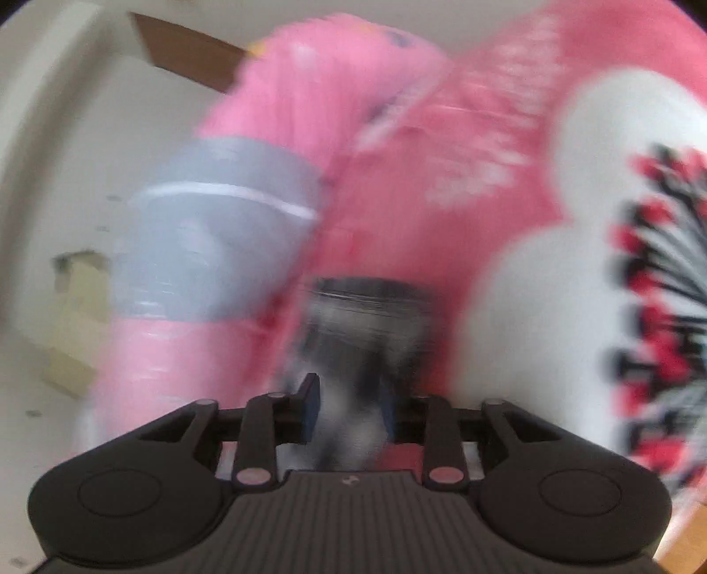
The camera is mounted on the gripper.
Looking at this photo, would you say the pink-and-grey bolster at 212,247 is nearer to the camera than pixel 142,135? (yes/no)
Yes

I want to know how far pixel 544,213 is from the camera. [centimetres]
It's roughly 13 centimetres from the lens.

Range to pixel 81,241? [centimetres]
200 centimetres.

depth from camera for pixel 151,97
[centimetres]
The camera is 193 centimetres from pixel 151,97.

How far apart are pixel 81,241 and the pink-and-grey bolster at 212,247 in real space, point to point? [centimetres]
The distance is about 263 centimetres.

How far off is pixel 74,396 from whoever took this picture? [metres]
Roughly 1.82 metres from the viewpoint.

